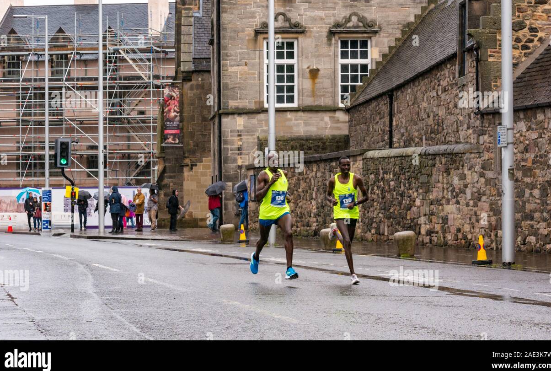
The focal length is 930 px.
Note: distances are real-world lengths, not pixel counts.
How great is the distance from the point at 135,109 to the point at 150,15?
9528 millimetres

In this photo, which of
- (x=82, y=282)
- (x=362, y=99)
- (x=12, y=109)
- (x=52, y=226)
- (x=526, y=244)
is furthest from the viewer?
(x=12, y=109)

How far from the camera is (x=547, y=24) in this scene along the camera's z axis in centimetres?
2264

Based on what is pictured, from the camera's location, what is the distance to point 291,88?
36573mm

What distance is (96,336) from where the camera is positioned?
8153mm

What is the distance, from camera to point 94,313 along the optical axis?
9928 millimetres

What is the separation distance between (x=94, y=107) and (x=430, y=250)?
43.9 meters

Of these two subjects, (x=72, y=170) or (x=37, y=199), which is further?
(x=72, y=170)

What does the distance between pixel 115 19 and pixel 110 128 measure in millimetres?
11704

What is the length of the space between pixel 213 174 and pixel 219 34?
28.6ft

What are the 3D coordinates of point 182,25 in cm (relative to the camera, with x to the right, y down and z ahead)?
(-488, -841, 4910)

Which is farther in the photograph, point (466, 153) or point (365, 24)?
point (365, 24)

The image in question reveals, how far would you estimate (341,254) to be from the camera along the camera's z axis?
72.1ft

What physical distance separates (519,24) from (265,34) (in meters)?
14.9

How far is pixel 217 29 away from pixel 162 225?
13.8 m

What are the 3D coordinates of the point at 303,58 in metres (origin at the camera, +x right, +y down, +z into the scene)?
(1.10, -4.95, 36.35)

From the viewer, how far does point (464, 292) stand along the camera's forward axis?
12.5 meters

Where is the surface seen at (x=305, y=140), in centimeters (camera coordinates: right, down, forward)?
(116, -175, 3643)

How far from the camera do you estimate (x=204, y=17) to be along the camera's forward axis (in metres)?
48.7

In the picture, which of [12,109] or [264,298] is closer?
[264,298]

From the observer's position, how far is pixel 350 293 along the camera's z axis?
1217 cm

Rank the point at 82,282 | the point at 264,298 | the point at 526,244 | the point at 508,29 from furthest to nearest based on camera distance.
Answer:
the point at 526,244 > the point at 508,29 > the point at 82,282 > the point at 264,298

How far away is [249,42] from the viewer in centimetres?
3595
